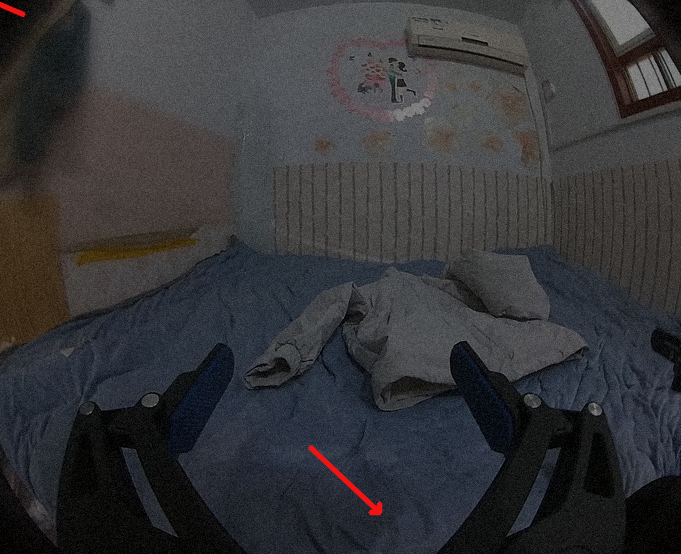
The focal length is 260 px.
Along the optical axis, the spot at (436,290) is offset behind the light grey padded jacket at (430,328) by 0.35m.
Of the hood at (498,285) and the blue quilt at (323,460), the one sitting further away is the hood.
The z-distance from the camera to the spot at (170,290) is 0.90m.
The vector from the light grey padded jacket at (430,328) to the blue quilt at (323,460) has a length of 0.30m.
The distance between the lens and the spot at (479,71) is 1.22m.
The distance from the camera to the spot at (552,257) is 1.15m.
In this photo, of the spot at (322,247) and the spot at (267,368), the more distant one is the spot at (322,247).
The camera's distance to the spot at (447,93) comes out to 1.32m.
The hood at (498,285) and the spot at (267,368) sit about 0.60m from each other.
